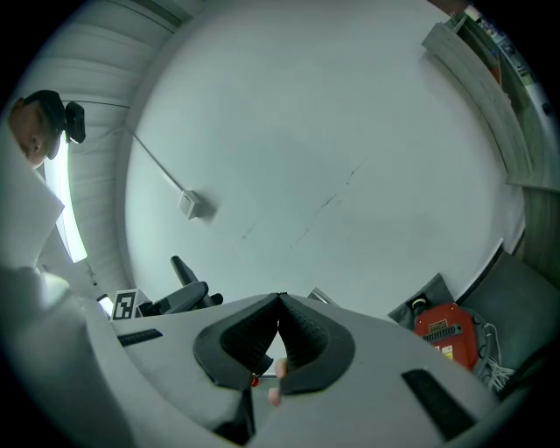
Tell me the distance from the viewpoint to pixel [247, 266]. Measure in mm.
It's about 512 millimeters away.

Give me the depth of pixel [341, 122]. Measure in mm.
Roughly 294 millimeters.

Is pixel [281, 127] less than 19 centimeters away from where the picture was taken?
No

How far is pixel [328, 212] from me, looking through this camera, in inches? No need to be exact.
Looks like 15 inches.

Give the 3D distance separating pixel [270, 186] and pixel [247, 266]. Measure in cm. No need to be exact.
approx 32 centimeters

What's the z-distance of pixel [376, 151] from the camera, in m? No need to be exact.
I'd say 0.29 meters.

